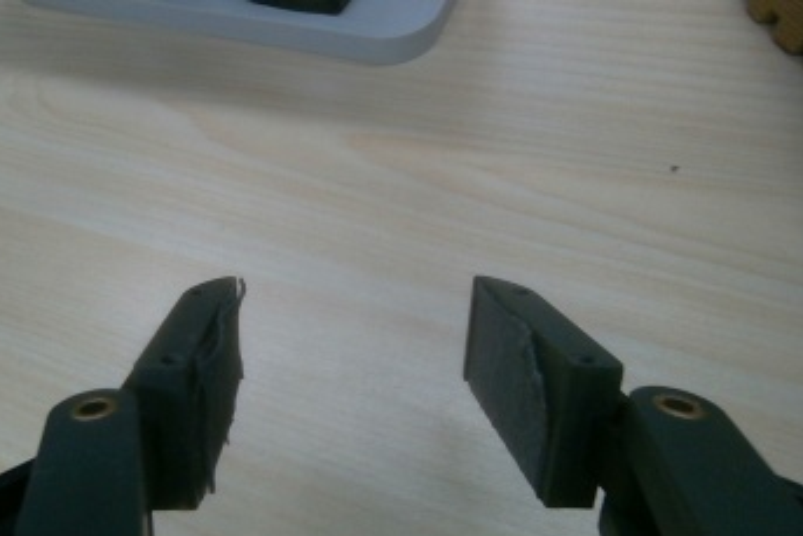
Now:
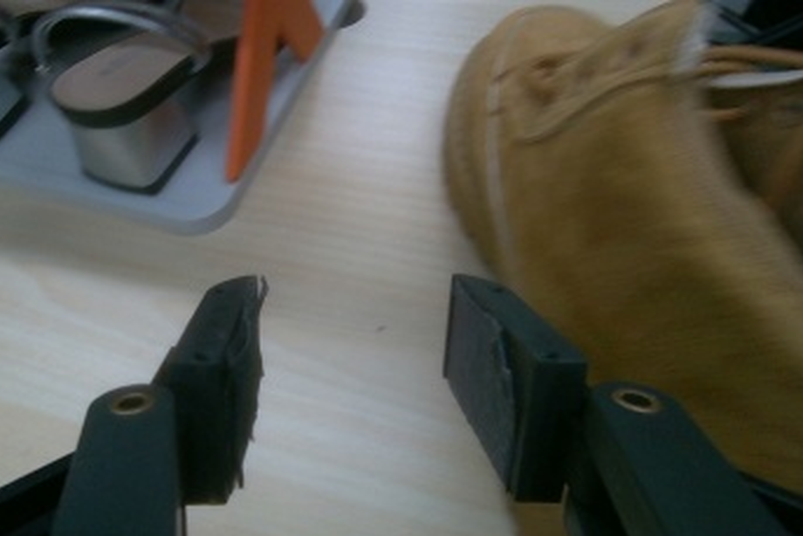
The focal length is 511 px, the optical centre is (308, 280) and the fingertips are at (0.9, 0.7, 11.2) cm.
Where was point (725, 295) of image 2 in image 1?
out of view
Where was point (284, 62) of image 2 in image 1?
out of view
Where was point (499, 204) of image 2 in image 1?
out of view
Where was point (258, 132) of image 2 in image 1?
out of view
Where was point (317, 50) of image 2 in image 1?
out of view
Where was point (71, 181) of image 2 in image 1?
[229, 4]
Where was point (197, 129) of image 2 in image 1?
out of view
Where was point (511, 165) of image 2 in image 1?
out of view
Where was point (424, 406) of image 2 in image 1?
[742, 261]
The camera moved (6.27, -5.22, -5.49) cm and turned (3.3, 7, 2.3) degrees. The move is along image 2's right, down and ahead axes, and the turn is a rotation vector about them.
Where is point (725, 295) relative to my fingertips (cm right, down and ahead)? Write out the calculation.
Match in image 1: out of view, so can't triangulate
Estimated depth ≈ 12.9 cm
Right of the camera ≈ 10.7 cm
Down from the camera ≈ 0.4 cm
From the fingertips = (right, down, depth) - fingertips = (10.7, 0.4, 12.9) - (0.9, 0.7, 11.2) = (9.8, -0.3, 1.7) cm
Between the fingers? no
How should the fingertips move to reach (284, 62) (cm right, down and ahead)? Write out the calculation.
Match in image 1: out of view, so can't triangulate
Estimated depth ≈ 31.7 cm
Right of the camera = (x - centre x) · depth / focal length = (284 - 308) · 31.7 / 511 = -1.5 cm
Down from the camera = (y - centre y) · depth / focal length = (62 - 280) · 31.7 / 511 = -13.5 cm
From the fingertips = (right, down, depth) - fingertips = (-1.5, -13.5, 31.7) - (0.9, 0.7, 11.2) = (-2.4, -14.2, 20.5) cm
Between the fingers? no
